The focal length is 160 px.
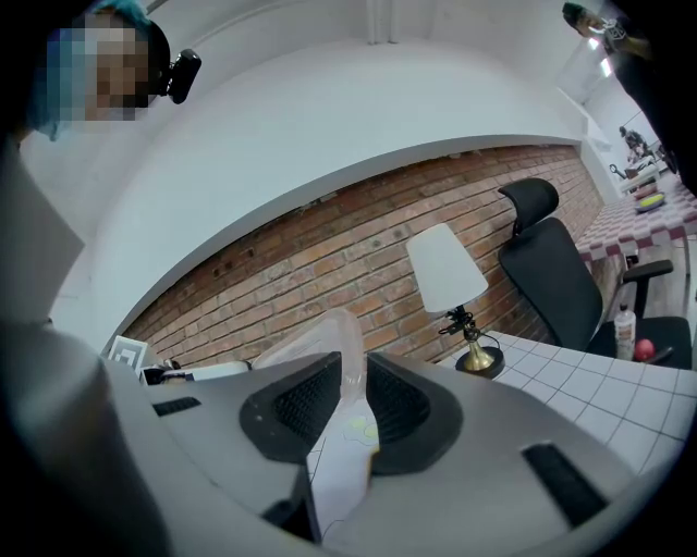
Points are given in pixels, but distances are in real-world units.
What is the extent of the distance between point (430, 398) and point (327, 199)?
64.7 centimetres

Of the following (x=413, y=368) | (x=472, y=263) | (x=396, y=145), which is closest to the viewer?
(x=413, y=368)

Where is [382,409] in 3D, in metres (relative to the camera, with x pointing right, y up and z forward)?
(0.019, -0.084, 0.085)

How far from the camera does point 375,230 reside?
0.567 m

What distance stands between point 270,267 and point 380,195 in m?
0.492

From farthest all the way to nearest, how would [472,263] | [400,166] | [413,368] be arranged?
[400,166] > [472,263] > [413,368]

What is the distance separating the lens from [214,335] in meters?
0.557

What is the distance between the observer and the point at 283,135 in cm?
48.4

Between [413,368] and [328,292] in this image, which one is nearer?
[413,368]

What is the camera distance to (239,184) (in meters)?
0.466

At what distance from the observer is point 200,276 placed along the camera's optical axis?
0.595 metres

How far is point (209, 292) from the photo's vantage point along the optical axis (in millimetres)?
583

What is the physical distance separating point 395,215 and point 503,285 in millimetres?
507

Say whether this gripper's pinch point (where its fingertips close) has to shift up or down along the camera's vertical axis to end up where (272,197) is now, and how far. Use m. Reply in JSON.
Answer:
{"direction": "up", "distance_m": 0.291}

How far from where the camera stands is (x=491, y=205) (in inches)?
21.78

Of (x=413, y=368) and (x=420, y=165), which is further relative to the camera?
(x=420, y=165)

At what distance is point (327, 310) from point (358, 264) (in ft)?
0.615

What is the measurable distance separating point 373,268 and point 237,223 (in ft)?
1.568

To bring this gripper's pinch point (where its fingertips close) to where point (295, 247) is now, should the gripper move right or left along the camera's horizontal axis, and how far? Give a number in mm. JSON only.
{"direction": "left", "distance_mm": 199}

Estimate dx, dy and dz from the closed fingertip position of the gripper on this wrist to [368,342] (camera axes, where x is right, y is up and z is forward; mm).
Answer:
(61, -169, 412)

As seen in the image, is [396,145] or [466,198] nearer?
[396,145]

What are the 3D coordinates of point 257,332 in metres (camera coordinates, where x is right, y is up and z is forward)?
(-0.352, -0.215, 0.546)

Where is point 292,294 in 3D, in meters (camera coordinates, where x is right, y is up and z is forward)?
(-0.210, -0.069, 0.556)

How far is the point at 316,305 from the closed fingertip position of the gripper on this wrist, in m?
0.457

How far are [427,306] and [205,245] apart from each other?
2.394ft

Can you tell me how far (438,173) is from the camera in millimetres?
581

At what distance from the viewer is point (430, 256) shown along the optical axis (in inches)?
13.17
